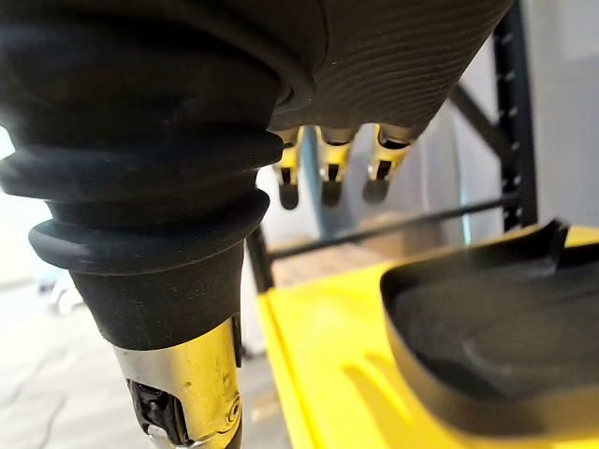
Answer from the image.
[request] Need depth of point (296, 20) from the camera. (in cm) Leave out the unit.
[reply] 4.7
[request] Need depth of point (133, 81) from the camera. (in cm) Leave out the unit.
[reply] 3.9
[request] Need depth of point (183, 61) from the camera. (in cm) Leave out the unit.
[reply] 4.1
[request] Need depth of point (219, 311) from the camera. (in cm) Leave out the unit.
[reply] 6.8
